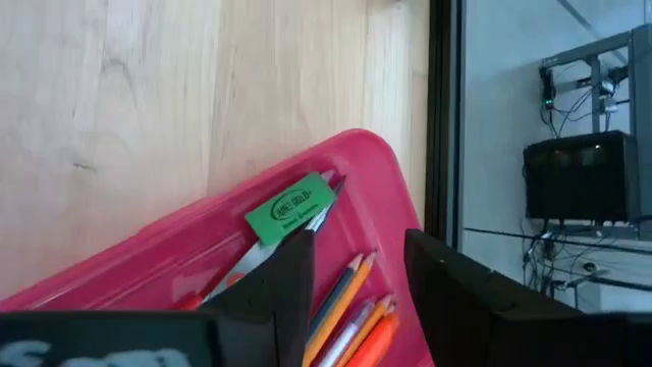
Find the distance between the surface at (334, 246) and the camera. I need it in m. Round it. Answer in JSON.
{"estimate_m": 0.20}
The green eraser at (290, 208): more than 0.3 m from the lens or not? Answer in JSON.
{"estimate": false}
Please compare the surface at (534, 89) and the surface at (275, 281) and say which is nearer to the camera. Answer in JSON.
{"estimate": "surface at (275, 281)"}
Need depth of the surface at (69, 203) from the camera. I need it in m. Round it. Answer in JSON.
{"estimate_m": 0.13}
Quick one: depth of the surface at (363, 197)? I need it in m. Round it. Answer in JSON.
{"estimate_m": 0.20}
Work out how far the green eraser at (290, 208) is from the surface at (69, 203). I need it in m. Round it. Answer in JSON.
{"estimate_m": 0.09}
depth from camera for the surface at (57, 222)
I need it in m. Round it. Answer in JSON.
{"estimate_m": 0.13}
